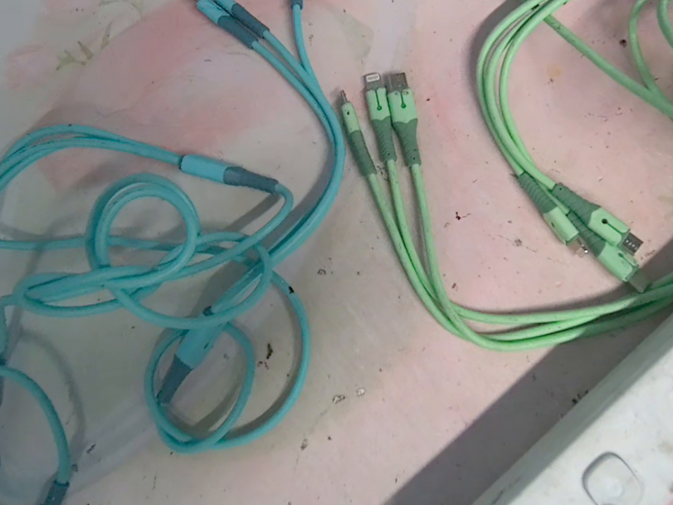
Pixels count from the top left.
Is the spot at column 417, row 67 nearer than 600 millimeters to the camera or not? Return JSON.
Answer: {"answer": true}
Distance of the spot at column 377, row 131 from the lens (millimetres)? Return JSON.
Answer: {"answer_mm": 241}
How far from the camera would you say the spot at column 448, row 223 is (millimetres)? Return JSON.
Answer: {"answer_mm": 232}
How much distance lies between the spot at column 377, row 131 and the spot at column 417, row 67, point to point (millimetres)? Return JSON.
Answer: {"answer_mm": 34}
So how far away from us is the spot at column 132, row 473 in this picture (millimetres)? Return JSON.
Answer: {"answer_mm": 242}
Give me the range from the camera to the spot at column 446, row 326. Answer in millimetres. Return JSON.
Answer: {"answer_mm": 223}
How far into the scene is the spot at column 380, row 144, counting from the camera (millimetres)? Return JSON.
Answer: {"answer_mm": 239}
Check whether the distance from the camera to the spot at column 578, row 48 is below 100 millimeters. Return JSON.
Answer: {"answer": false}
